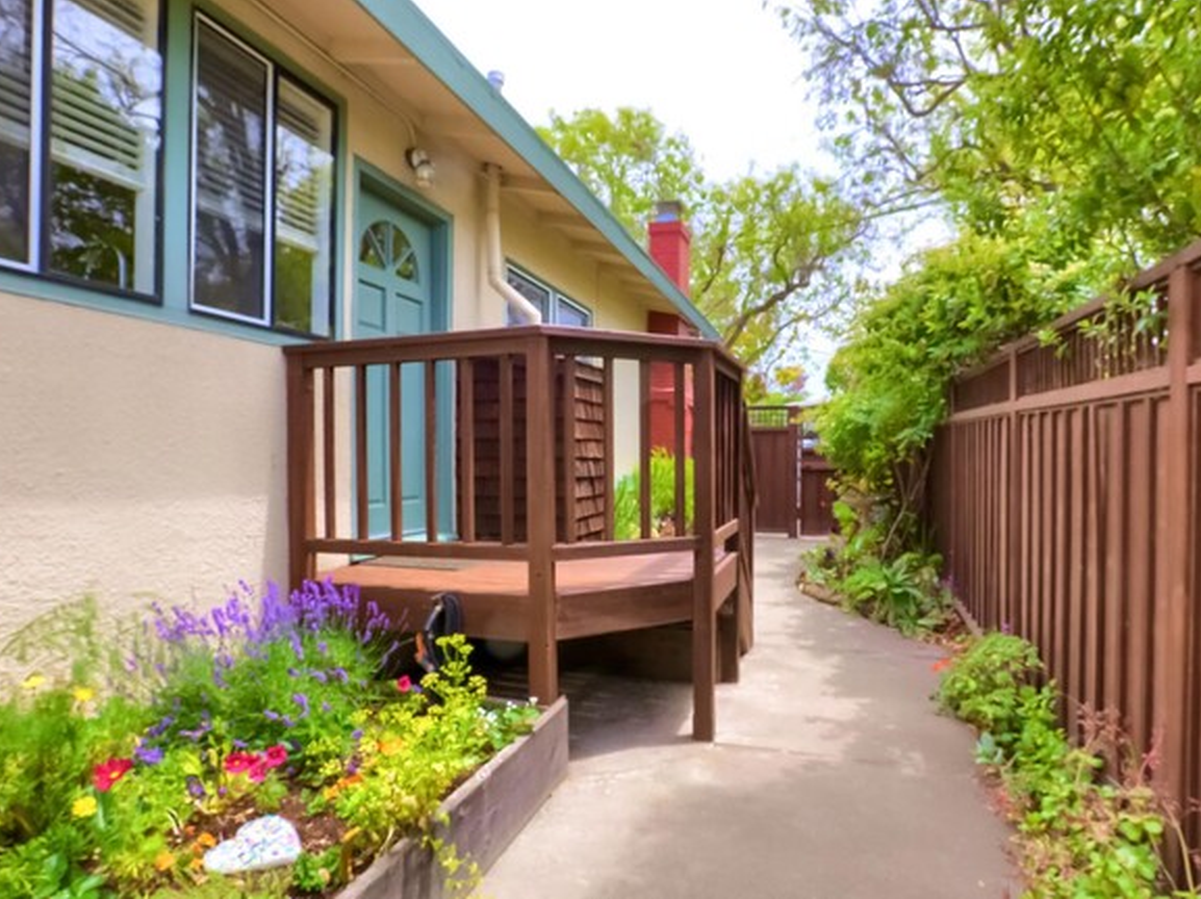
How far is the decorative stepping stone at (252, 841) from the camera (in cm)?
184.9
